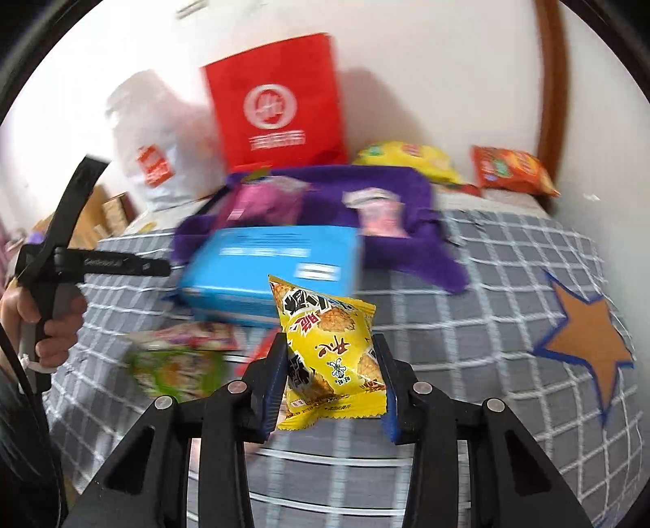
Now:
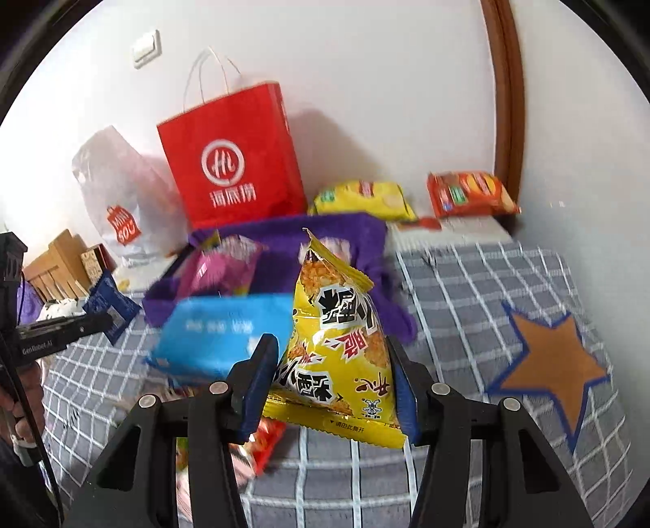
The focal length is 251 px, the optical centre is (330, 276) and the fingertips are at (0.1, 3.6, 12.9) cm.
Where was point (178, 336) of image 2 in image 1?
[212, 265]
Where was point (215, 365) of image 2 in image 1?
[254, 291]
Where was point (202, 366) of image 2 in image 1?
[237, 295]
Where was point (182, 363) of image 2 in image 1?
[213, 293]
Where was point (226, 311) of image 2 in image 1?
[272, 238]
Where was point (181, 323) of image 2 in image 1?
[216, 252]
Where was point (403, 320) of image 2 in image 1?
[453, 270]
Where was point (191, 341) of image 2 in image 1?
[226, 269]
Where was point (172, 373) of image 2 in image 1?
[200, 305]
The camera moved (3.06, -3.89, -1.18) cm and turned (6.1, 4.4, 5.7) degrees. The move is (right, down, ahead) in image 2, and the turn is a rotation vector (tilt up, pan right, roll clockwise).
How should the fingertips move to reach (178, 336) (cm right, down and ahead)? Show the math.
In image 1: (212, 265)
Lens distortion: too large to triangulate
Depth by eye ≈ 21.1 cm
Right of the camera ≈ -15.0 cm
Down from the camera ≈ 5.9 cm
Offset = (right, down, depth) - fingertips = (-15.0, 5.9, 21.1) - (0.1, 3.6, 12.9) = (-15.1, 2.3, 8.2) cm
Between the fingers? no
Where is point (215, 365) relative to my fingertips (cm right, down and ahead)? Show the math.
In image 1: (254, 291)
Lens distortion: too large to triangulate
Depth by eye ≈ 18.7 cm
Right of the camera ≈ -9.7 cm
Down from the camera ≈ 7.6 cm
Offset = (right, down, depth) - fingertips = (-9.7, 7.6, 18.7) - (0.1, 3.6, 12.9) = (-9.8, 4.0, 5.8) cm
Between the fingers? no
